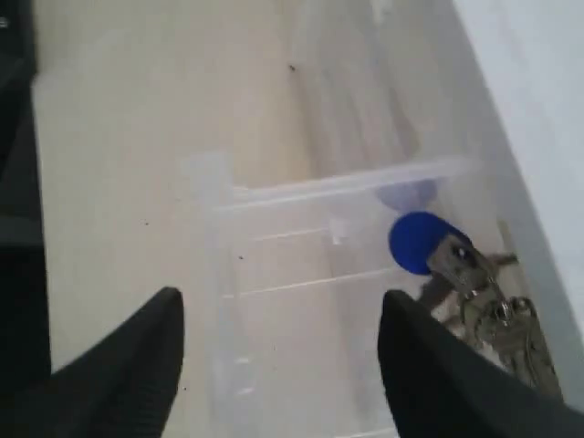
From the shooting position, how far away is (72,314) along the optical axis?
329mm

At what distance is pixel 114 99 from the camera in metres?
0.391

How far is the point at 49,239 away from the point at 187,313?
11.9cm

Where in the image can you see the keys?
[487,307]

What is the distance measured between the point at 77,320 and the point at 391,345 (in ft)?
0.943

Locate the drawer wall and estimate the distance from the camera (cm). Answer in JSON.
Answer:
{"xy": [338, 185], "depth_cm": 38.9}

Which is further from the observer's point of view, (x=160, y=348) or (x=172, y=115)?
(x=172, y=115)

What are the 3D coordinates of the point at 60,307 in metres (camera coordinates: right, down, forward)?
(-0.167, 0.077, 0.330)

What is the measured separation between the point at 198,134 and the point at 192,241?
0.313ft

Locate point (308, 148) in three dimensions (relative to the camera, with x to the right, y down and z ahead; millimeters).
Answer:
(16, -47, 400)

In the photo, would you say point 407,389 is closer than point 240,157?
Yes

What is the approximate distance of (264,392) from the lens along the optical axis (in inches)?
13.04

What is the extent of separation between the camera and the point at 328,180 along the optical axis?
391 mm

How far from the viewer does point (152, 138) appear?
15.13 inches

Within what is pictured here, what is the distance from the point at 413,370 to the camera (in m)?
0.096

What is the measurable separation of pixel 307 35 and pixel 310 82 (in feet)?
0.175

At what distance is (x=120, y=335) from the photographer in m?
0.089

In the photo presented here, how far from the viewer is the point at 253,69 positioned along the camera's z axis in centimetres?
42.1
